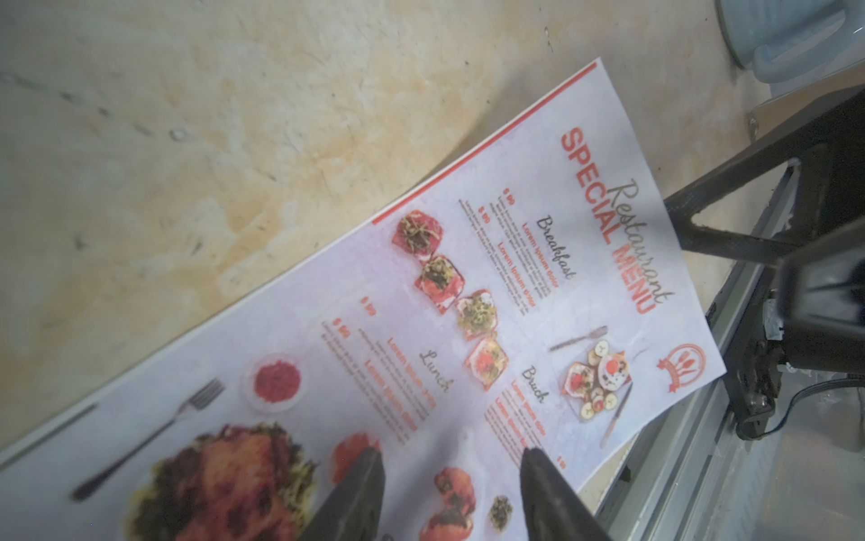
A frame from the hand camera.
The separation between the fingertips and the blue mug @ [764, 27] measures 42 cm.
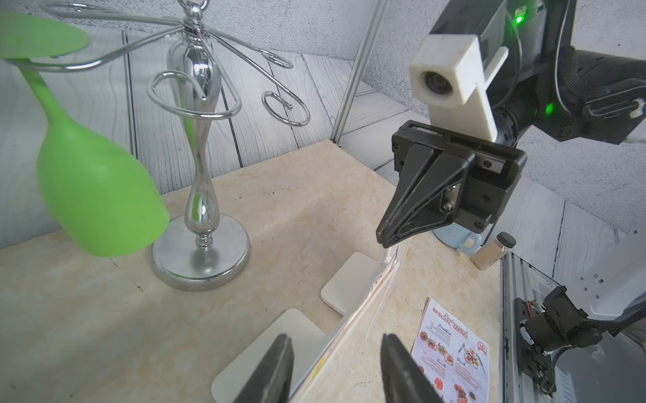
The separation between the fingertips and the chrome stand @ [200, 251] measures 34 cm.
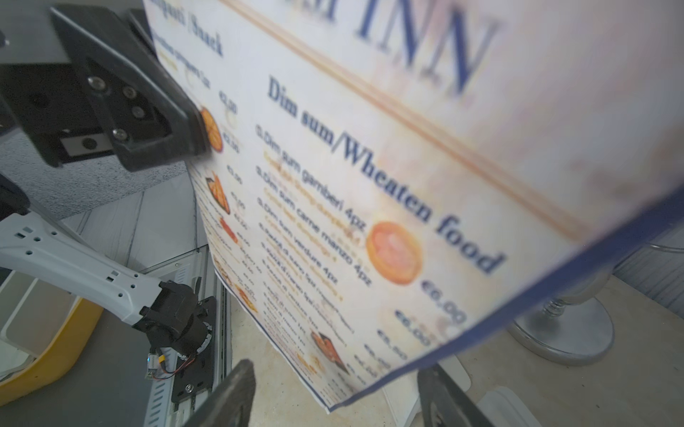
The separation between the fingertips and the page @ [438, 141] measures 9 cm.
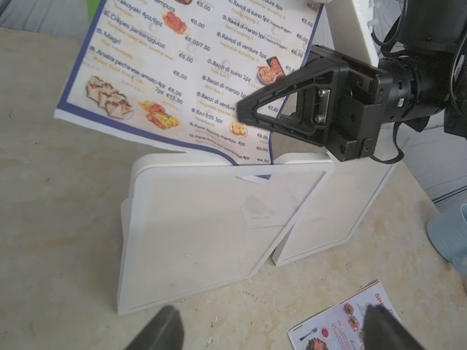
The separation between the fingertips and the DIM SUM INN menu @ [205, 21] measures 17 cm.
